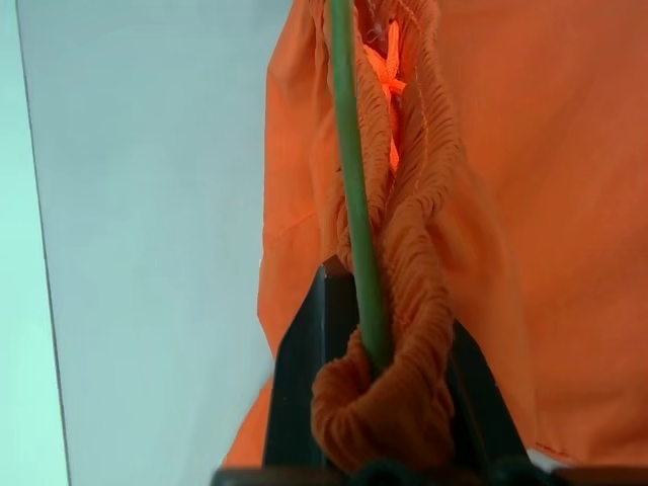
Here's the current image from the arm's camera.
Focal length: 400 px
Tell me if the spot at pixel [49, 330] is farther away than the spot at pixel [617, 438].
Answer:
yes
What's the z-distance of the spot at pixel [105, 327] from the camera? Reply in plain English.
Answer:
It's 233mm away.
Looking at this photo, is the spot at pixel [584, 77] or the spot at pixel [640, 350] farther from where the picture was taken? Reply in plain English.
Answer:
I think the spot at pixel [584, 77].
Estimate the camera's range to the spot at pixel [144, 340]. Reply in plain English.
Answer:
Estimated at 223mm.
